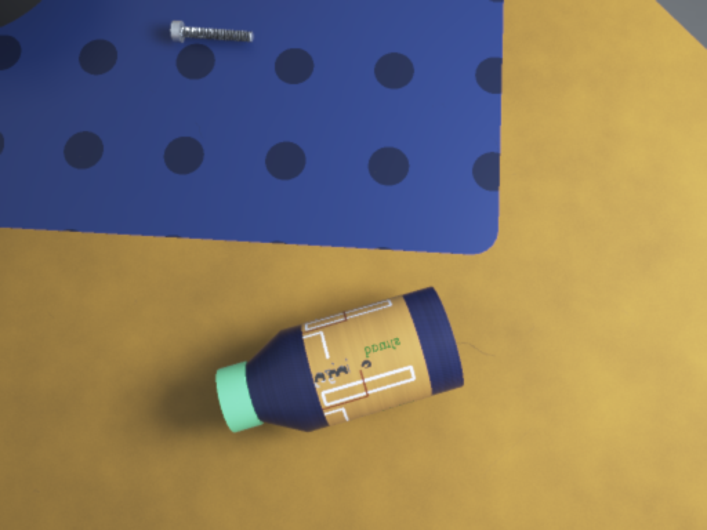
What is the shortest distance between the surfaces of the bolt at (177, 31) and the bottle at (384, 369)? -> About 162mm.
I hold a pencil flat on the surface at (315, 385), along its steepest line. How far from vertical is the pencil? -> About 76°.
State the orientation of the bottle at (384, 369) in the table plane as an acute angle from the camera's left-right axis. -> About 16°.
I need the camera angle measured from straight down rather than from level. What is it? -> About 11°.
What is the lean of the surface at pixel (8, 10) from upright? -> About 0°.
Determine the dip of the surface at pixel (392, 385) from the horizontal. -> About 39°.
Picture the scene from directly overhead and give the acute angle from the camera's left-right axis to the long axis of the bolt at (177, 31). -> About 5°.
